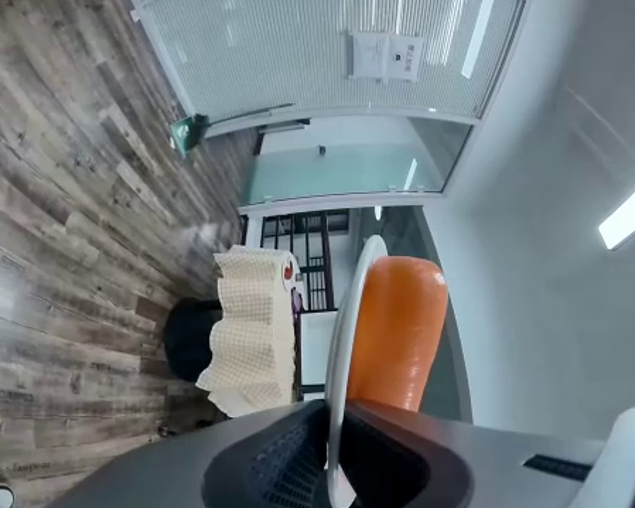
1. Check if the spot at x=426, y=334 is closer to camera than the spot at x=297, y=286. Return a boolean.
true
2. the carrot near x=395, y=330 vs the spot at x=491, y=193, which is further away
the spot at x=491, y=193
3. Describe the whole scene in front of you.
The view is turned on its side, with wood-look flooring on the left and a pale ceiling with a bright light on the right. Glass partitions, one with slatted blinds, and a table with a pale checked cloth are in the background. Up close, a white plate and a glossy orange object stand out against your dark gripper fingers.
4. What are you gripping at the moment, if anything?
My dark fingers are gripping the edge of a white plate.
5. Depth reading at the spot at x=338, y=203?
7 ft
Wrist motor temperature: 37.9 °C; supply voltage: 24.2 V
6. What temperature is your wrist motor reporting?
37.9 °C
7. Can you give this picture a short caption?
A sideways view of a room from your gripper, with a white plate and a smooth orange object up close.
